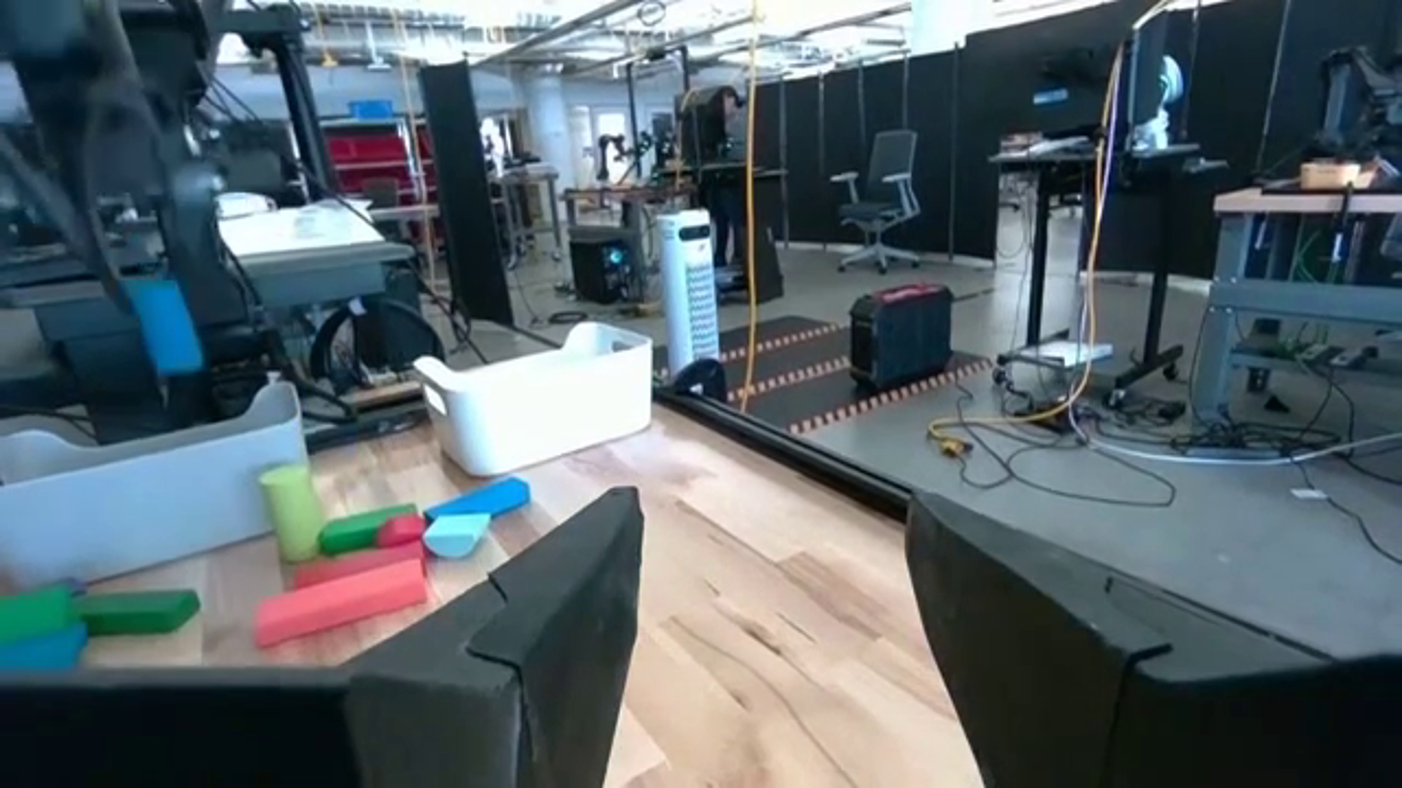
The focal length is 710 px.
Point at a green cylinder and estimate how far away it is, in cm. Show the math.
Location: (294, 504)
Edges: (282, 466), (309, 558)
Size in pixels = √((309 - 282)² + (558 - 466)²) = 96 px
True size ≈ 6.6 cm
Depth = focal length × true size / size in pixels = 710 × 6.6 / 96 = 48.8 cm
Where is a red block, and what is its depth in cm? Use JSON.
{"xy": [366, 594], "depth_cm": 41.8}
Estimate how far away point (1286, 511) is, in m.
2.145
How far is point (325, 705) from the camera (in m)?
0.037
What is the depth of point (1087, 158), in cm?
259.3
